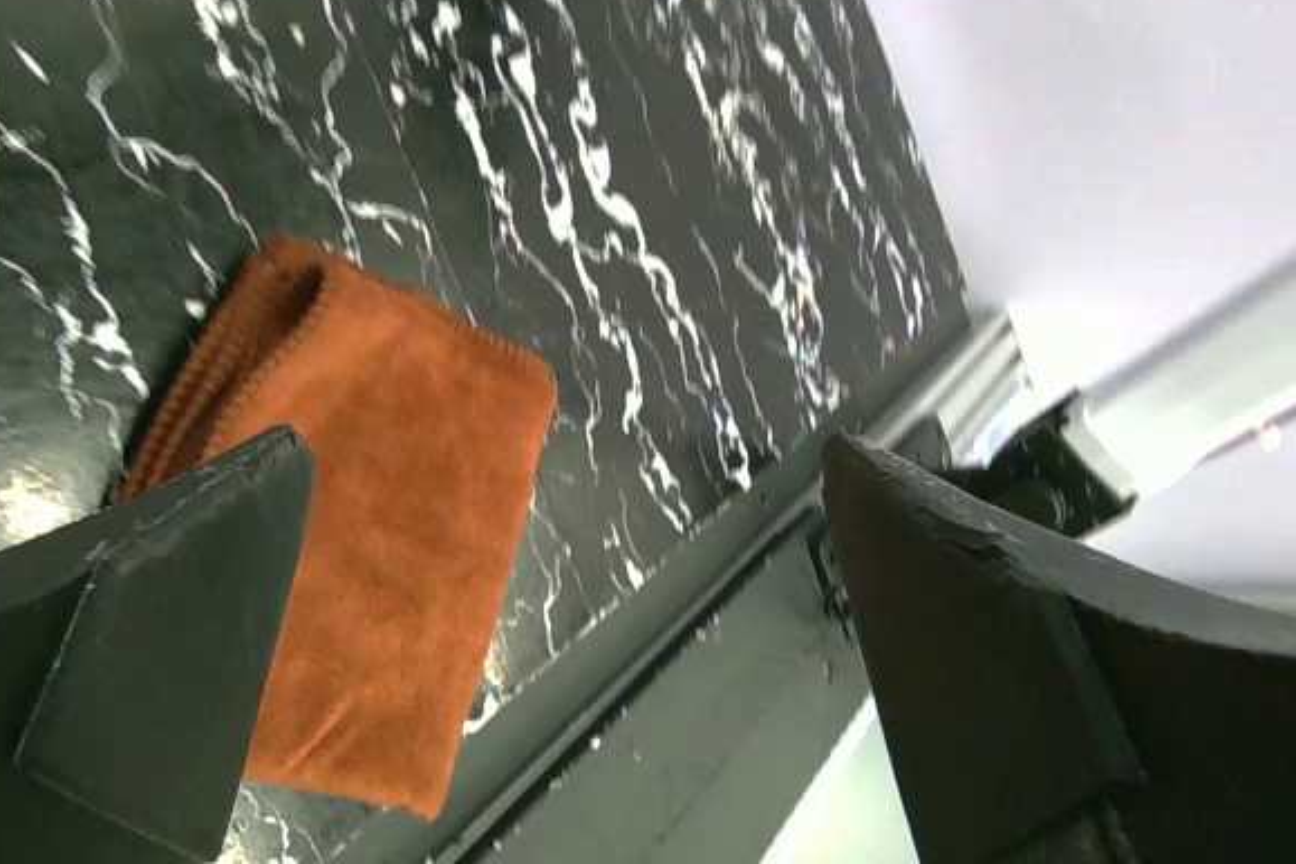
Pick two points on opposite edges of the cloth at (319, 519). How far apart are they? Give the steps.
Physical span ~ 16.9 cm
Opposite edges: (246, 775), (387, 284)
Apparent span = sqrt((387 - 246)**2 + (775 - 284)**2) = 511 px
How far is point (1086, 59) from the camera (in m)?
0.693
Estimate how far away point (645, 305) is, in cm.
47.2
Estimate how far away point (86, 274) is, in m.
0.287
